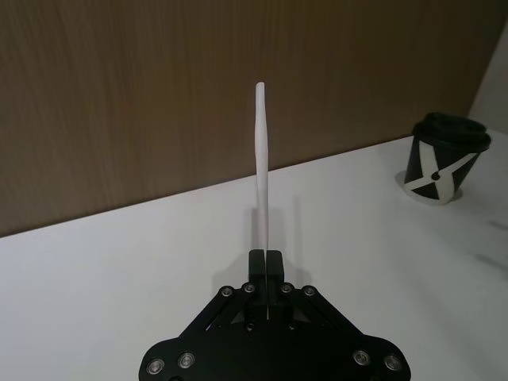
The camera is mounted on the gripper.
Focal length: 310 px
Can you tell how far the black cup seen at <448, 143> is from the camera? Report lengths in inches.
Approx. 14.7 in

Need the black cup seen at <448, 143>'s length. Report lengths in inches.
Approx. 4.7 in

